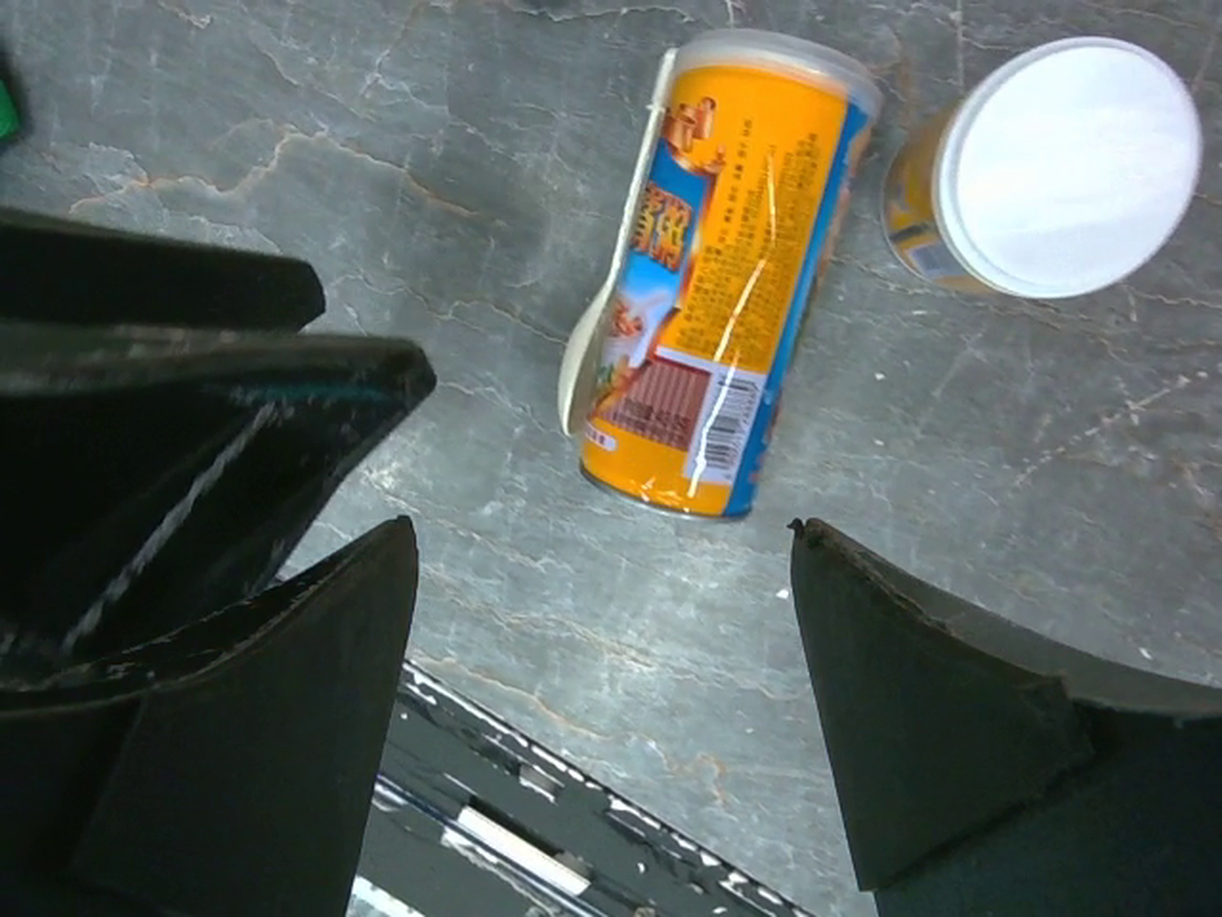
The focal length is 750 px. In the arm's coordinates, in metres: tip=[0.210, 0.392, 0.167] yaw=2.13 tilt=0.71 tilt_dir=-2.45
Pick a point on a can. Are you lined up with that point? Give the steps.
Can: pixel (760, 138)
Where the gripper would land, going straight down: (634, 459)
Error right in the picture: about 0.036 m
Error up in the picture: about 0.095 m
Picture right, in the arm's axes = (cos(yaw), sin(yaw)) = (cos(2.13), sin(2.13)) = (-0.531, 0.848)
Picture up, in the arm's axes = (-sin(yaw), cos(yaw)) = (-0.848, -0.531)
Move = error right * picture right + error up * picture up = 0.036 * (-0.531, 0.848) + 0.095 * (-0.848, -0.531) = (-0.100, -0.020) m
Goal = tip + move = (0.210, 0.392) + (-0.100, -0.020) = (0.110, 0.372) m
Distance to move = sqrt((-0.100)^2 + (-0.020)^2) = 0.102 m
Lined up (within 0.02 m)? 0.102 >= 0.02, so no
